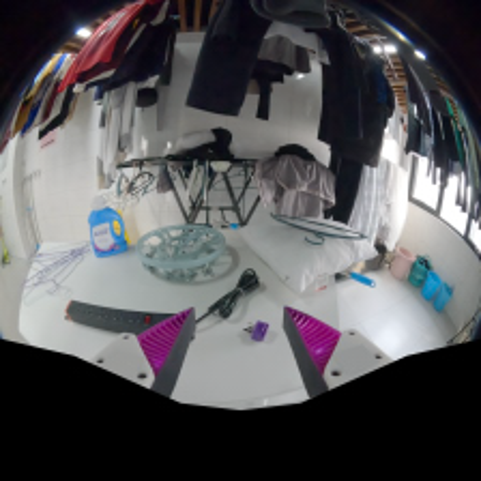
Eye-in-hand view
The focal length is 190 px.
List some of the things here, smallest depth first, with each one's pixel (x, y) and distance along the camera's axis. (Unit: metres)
1. black power strip: [114, 321]; 0.313 m
2. white plastic package: [284, 250]; 0.536 m
3. blue detergent bottle: [106, 228]; 0.562 m
4. wire clothes hanger: [284, 220]; 0.686 m
5. gray shirt: [295, 185]; 1.127 m
6. black metal rack: [241, 217]; 1.698 m

